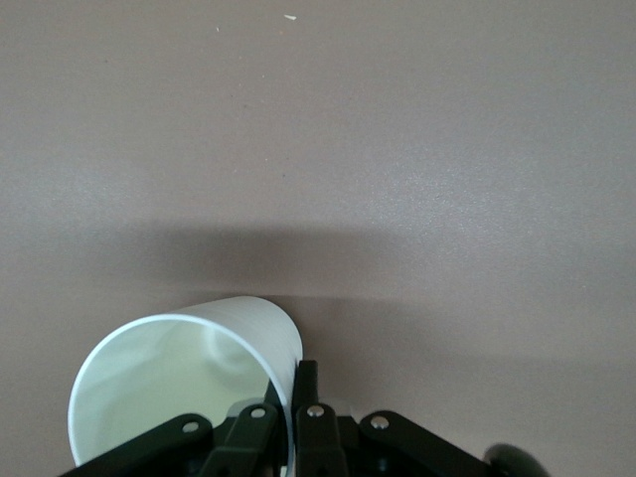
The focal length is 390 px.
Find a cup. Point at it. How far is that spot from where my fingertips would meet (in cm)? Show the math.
Where the fingertips would meet: pixel (295, 380), depth ≈ 16.4 cm
Cup: pixel (204, 358), depth ≈ 19.8 cm
Ahead = object depth - fingertip depth = 19.8 - 16.4 = 3.4 cm
Right of the fingertips ≈ -4.9 cm
Down from the fingertips ≈ 0.1 cm
Distance = √(ahead² + right² + down²) = √(3.4² + (-4.9)² + 0.1²) = 6.0 cm
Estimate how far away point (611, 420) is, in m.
0.19
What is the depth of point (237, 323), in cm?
13.2
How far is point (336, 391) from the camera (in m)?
0.20
